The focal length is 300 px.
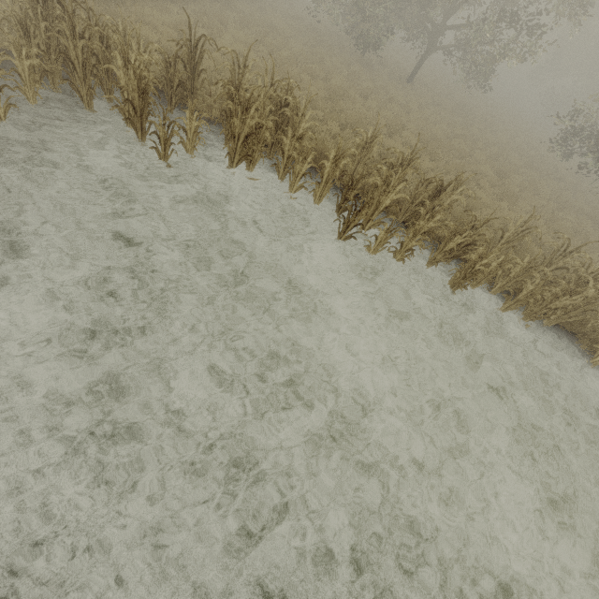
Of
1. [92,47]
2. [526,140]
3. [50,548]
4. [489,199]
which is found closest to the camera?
[50,548]

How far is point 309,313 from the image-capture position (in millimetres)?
5637

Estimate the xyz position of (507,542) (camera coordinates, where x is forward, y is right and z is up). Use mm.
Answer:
(4387, 3050, -3557)

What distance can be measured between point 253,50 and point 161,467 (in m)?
16.1

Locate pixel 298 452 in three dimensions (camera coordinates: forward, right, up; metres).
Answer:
(4.08, -0.02, -2.08)

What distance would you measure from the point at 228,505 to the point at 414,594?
8.15 feet

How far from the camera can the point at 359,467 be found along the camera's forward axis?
4266mm

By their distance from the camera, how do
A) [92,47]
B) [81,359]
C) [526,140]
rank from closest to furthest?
[81,359] → [92,47] → [526,140]

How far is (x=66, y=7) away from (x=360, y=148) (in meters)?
6.49

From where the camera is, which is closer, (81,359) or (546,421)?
(81,359)

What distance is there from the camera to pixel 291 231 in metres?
6.83

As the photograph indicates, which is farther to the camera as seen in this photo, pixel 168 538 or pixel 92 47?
pixel 92 47

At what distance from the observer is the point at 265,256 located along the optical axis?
19.9 ft

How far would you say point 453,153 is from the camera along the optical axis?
14.2 m

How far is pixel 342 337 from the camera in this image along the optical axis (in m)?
5.57

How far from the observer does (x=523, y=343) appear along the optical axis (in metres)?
7.21

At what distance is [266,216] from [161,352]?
12.8ft

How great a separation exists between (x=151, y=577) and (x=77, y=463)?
134cm

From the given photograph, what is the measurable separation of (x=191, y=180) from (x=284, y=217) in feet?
7.20

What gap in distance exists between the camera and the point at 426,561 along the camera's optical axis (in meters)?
3.86

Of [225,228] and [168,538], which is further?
[225,228]

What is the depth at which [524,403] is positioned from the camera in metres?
6.14

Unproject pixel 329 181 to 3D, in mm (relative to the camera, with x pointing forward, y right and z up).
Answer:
(6984, 709, 2761)
